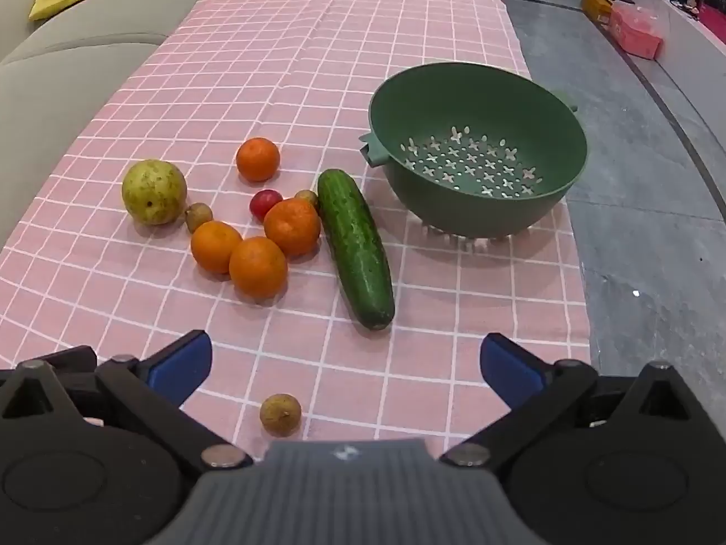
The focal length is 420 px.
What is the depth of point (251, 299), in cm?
31.7
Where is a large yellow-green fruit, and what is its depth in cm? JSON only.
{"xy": [153, 186], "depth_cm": 32.8}
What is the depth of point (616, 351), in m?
0.675
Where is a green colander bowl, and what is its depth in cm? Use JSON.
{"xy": [475, 146], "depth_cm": 42.3}
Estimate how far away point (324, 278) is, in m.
0.327
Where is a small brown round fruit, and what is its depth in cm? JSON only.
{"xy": [280, 410], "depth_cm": 23.9}
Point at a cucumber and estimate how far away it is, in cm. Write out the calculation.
Pixel: (354, 241)
Edges: (332, 256), (380, 241)
Apparent size = √((380 - 332)² + (256 - 241)²) = 50 px
True size ≈ 3.7 cm
Depth = focal length × true size / apparent size = 420 × 3.7 / 50 = 31.1 cm
